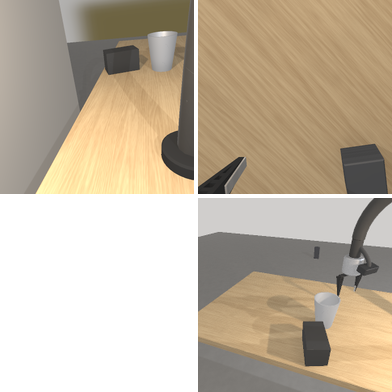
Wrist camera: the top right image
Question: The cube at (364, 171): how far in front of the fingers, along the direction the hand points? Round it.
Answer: about 1in

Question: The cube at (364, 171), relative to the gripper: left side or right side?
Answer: right

